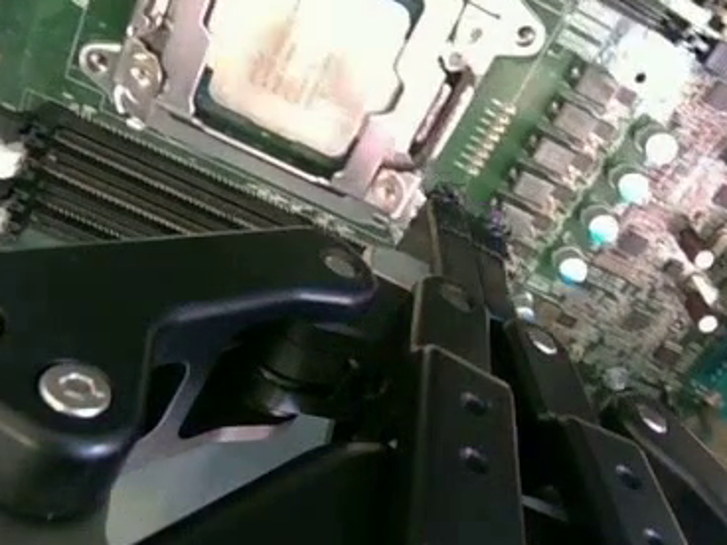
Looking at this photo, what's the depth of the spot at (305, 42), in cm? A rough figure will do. 19
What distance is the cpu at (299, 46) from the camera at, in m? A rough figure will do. 0.19
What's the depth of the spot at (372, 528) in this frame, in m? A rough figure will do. 0.08
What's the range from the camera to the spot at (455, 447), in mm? 82
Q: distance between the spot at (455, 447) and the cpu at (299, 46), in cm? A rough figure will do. 13
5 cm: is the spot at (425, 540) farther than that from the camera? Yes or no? Yes
